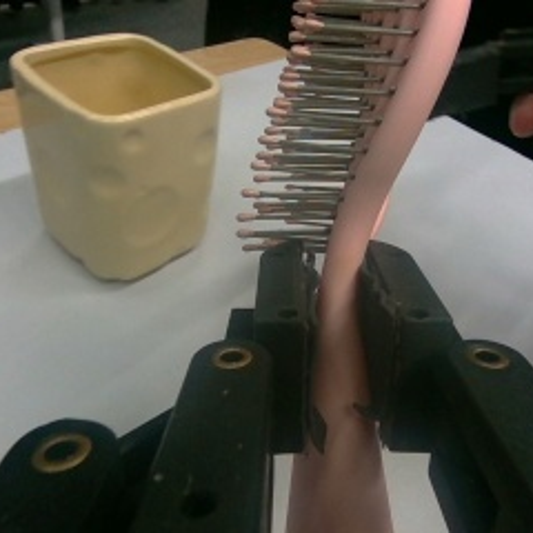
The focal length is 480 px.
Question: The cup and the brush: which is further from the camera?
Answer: the cup

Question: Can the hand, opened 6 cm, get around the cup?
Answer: no

